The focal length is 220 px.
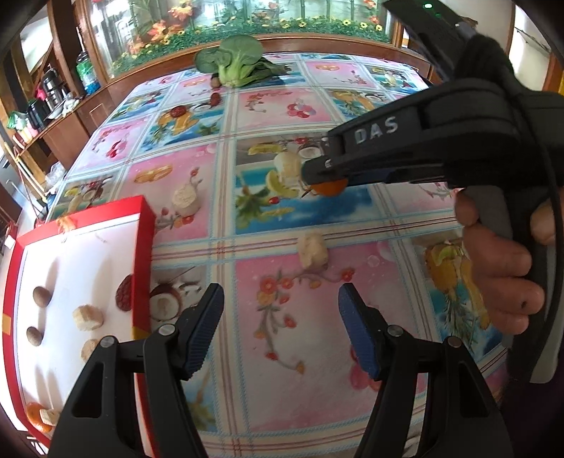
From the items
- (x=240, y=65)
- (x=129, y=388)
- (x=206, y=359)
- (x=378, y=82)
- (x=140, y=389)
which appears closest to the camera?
(x=129, y=388)

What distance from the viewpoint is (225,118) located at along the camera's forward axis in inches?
10.48

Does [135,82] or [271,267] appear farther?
[135,82]

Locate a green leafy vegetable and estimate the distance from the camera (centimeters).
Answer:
[236, 64], 29.0 centimeters

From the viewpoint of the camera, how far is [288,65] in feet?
1.24

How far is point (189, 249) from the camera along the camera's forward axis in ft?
0.54

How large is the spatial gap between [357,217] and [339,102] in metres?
0.22

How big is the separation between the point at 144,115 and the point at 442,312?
506 millimetres

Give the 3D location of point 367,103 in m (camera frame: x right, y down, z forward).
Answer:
(0.137, -0.202, 0.291)

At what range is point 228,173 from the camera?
20.7 cm

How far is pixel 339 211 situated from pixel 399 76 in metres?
0.47

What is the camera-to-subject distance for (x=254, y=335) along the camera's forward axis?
0.424 ft

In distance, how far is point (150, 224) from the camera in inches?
6.52

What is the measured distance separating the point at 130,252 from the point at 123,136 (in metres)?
0.25

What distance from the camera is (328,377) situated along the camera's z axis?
0.11 metres

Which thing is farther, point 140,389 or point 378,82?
point 378,82

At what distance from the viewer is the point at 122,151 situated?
0.25m

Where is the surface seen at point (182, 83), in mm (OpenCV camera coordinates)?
(-221, -325, 372)

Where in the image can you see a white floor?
(55,268)
